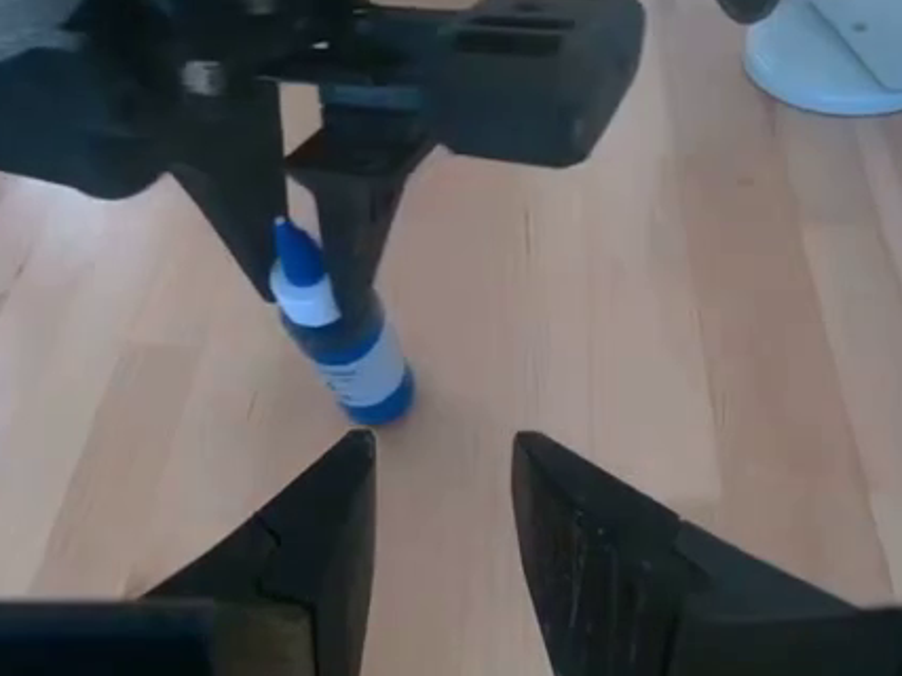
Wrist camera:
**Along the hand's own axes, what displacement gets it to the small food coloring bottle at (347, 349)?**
0.9 inches to the left, 1.0 inches down, 5.4 inches forward

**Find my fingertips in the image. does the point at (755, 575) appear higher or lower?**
Lower

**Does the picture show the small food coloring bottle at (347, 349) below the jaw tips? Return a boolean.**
False

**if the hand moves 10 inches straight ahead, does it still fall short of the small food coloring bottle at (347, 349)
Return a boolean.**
False

